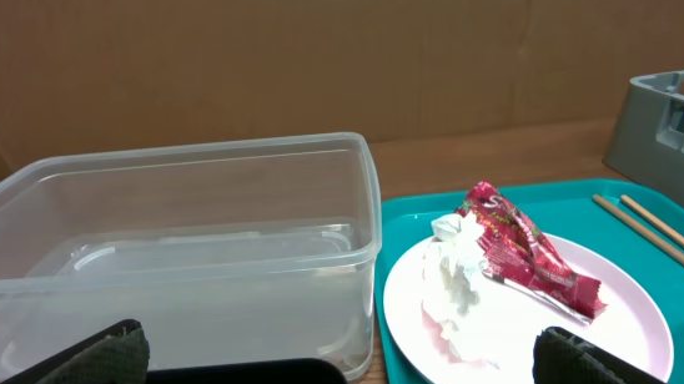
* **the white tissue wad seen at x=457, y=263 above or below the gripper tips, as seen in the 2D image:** Above.
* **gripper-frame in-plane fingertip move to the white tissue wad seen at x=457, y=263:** 3.2 inches to the right, then 3.7 inches down.
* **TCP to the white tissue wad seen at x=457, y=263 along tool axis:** 6.6 inches.
